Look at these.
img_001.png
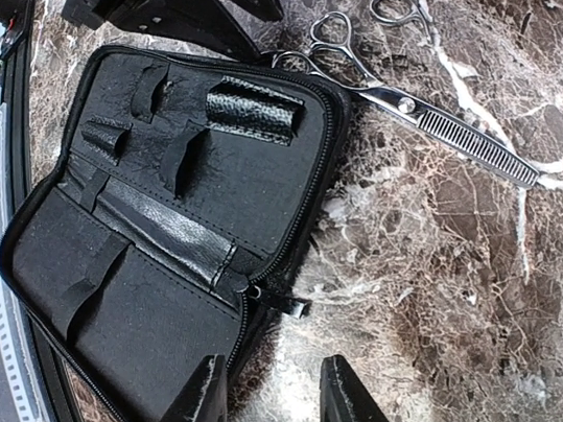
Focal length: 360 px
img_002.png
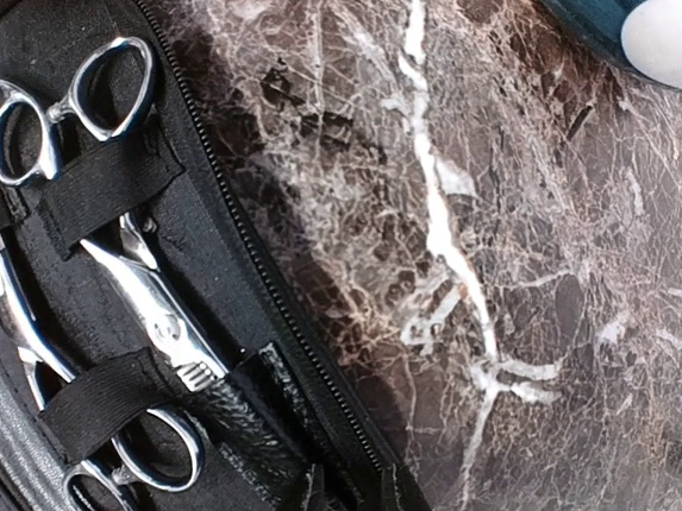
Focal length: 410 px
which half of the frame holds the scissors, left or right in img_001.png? right
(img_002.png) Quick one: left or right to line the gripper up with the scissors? left
